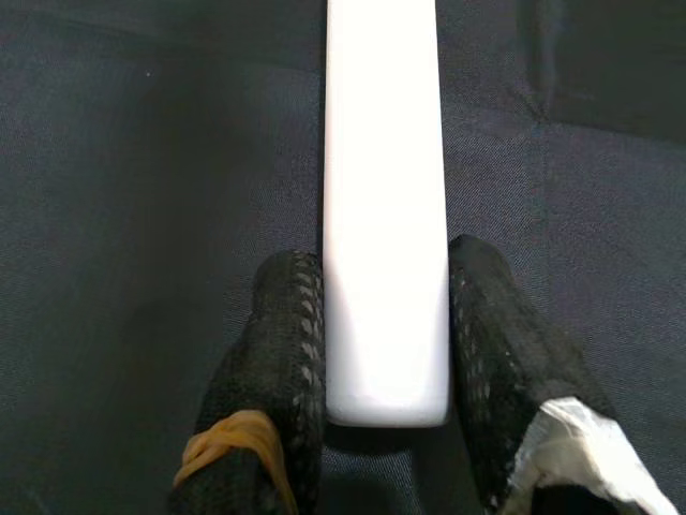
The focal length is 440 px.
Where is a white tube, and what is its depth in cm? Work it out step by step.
Location: (384, 190)
Endpoints: (324, 214), (445, 212)
Apparent size = √((445 - 324)² + (214 - 212)²) = 121 px
Actual size ≈ 2.6 cm
Depth = focal length × actual size / apparent size = 440 × 2.6 / 121 = 9.5 cm
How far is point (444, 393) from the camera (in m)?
0.08
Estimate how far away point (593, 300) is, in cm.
11.7
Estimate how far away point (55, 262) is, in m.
0.12
